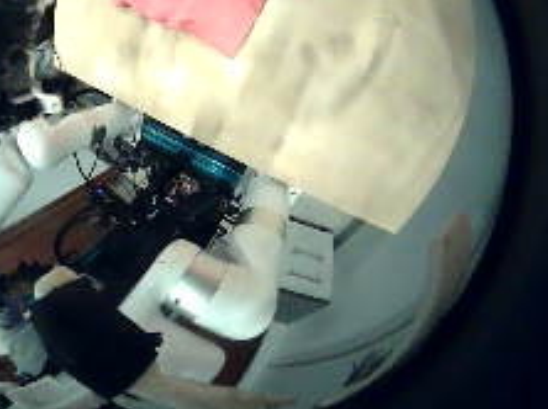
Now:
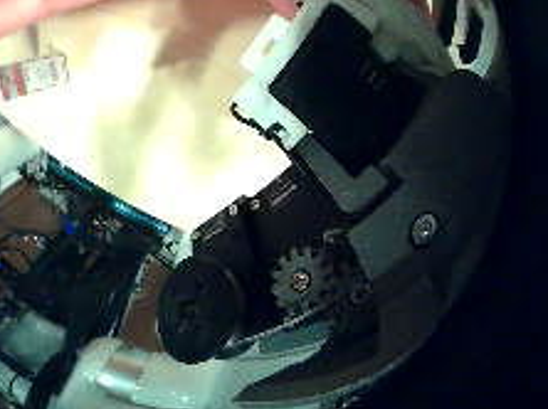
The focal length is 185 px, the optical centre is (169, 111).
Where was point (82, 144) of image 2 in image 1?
[178, 101]
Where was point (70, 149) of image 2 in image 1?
[167, 107]
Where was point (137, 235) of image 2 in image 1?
[210, 194]
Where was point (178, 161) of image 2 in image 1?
[247, 100]
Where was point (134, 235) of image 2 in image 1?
[208, 195]
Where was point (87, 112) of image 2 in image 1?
[184, 76]
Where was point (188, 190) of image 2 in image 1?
[255, 124]
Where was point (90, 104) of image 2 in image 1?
[186, 70]
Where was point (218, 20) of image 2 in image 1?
[260, 8]
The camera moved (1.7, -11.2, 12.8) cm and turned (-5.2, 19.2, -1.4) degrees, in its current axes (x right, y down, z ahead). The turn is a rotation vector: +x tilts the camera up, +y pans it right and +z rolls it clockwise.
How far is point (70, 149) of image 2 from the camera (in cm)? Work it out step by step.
Same point in image 1: (167, 107)
Lens distortion: too large to triangulate
Depth by eye ≈ 28.2 cm
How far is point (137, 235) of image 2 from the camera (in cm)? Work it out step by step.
Same point in image 1: (210, 194)
Lens distortion: too large to triangulate
Depth by eye ≈ 39.8 cm
